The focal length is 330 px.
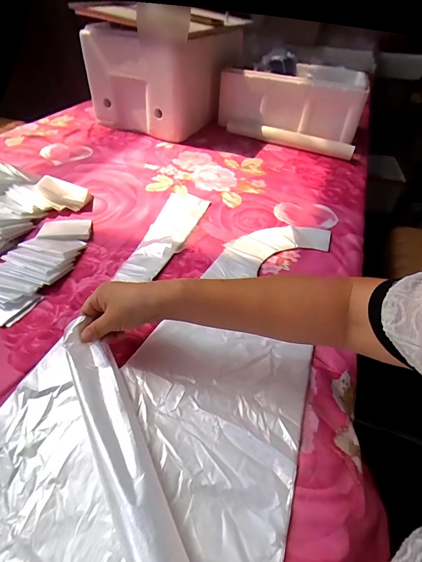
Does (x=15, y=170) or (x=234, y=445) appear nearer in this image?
(x=234, y=445)

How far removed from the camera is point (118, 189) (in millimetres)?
683

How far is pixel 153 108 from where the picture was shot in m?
0.831

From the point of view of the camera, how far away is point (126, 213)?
0.631m

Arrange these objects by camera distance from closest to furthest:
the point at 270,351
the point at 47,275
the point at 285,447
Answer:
the point at 285,447 → the point at 270,351 → the point at 47,275

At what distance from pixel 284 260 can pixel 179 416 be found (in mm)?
312

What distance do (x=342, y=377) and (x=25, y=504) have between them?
352 millimetres

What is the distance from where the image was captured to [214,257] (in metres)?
0.552

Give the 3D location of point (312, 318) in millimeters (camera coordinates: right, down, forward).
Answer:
(102, 38, 329)

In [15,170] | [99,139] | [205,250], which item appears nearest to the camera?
[205,250]

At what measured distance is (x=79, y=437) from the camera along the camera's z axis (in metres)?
0.327

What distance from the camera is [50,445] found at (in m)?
0.322

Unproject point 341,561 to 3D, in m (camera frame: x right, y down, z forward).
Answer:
(0.110, 0.237, 0.276)

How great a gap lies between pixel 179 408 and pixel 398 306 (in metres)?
0.240

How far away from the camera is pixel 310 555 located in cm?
27.7

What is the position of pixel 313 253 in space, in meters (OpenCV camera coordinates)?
(0.179, -0.047, 0.572)

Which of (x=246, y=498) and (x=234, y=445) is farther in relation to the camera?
(x=234, y=445)

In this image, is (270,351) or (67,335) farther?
(270,351)

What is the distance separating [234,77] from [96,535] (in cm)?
96.7

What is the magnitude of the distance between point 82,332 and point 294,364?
25.5cm

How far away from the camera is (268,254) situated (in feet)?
1.822

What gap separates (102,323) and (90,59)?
30.14 inches

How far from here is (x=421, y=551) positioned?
0.304 meters
